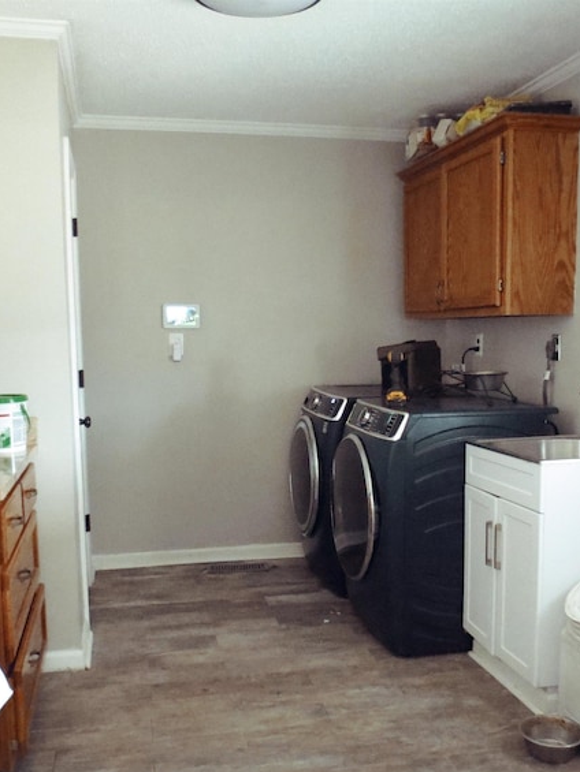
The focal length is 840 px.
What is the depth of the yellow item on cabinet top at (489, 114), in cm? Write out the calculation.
Endpoints: (456, 135), (527, 97)
True size ~ 32.6 cm
Size in pixels = sqrt((527 - 456)**2 + (135 - 97)**2) = 81 px
Distance from the camera = focal length * true size / size in pixels = 840 * 32.6 / 81 = 338.1 cm
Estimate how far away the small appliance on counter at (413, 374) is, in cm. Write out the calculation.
Endpoints: (380, 370), (442, 370)
True size ~ 26.9 cm
Size in pixels = 442 - 380 = 62 px
Distance from the camera = focal length * true size / size in pixels = 840 * 26.9 / 62 = 364.5 cm
